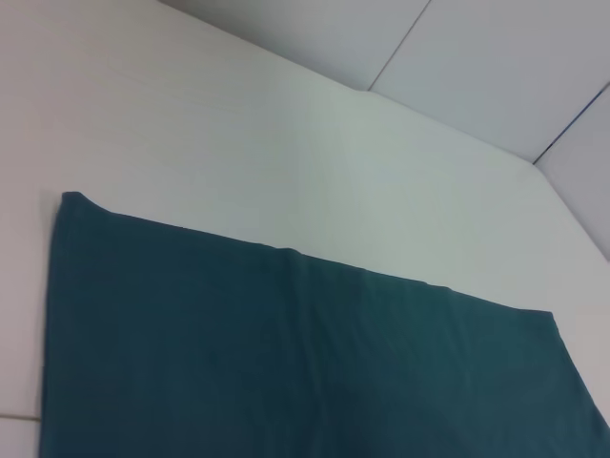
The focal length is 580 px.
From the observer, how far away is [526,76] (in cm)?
92.5

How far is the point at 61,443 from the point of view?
0.958ft

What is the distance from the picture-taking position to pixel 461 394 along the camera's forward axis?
48.7 cm

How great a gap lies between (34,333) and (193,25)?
51.0 centimetres

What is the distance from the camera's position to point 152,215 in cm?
44.6

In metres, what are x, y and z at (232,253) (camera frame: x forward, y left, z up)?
(0.460, 0.053, -0.016)

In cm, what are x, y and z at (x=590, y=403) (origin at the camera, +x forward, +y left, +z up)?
(57.5, -28.5, -16.7)

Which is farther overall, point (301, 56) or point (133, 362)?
point (301, 56)

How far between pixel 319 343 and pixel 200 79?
0.343 meters

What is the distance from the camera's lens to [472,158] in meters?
0.918

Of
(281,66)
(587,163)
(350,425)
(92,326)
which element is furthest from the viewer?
(587,163)

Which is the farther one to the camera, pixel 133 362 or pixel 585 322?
pixel 585 322

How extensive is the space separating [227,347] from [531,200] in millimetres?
686

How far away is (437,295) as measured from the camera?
0.575 m

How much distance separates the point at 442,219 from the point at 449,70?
0.975ft

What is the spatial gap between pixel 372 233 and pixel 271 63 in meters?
0.305

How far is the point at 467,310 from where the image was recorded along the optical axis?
58.3 centimetres

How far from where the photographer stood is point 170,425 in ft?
1.083

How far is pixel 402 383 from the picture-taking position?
45.8 centimetres

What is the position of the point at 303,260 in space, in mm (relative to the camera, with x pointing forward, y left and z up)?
(502, -4, -24)

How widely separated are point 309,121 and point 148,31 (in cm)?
20.8

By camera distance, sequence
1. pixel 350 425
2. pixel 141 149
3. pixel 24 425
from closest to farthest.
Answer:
pixel 24 425 < pixel 350 425 < pixel 141 149
